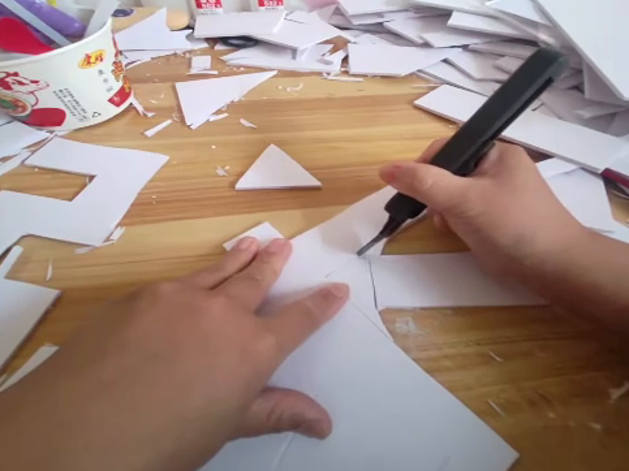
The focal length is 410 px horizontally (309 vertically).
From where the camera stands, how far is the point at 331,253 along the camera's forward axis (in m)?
0.262

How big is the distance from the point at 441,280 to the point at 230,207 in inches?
5.79

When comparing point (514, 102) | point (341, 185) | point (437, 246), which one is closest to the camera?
point (514, 102)

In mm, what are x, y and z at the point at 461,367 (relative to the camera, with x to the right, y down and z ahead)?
(74, 83, 237)

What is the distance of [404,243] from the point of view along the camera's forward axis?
0.267 m

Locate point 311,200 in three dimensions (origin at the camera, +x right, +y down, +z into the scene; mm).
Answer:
(-2, -33, 289)

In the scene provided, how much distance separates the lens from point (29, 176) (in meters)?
0.297

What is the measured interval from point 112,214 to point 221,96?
0.562 ft

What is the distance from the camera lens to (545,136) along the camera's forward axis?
1.001ft

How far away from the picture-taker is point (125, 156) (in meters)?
0.307

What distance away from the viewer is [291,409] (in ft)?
0.669

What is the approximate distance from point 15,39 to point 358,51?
304 mm

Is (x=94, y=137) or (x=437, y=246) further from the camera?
(x=94, y=137)

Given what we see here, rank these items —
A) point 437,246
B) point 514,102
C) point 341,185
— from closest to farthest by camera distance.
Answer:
point 514,102, point 437,246, point 341,185

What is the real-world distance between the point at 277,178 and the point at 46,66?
7.51 inches

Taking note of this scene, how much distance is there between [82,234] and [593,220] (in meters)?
0.333

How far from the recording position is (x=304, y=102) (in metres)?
0.346

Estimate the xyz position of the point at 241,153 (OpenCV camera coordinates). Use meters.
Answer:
(-0.057, -0.084, 0.310)

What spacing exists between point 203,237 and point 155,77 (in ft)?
0.791

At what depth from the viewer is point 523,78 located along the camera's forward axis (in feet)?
0.573

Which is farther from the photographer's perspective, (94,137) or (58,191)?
(94,137)

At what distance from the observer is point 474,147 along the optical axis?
198mm

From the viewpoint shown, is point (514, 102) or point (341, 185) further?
point (341, 185)
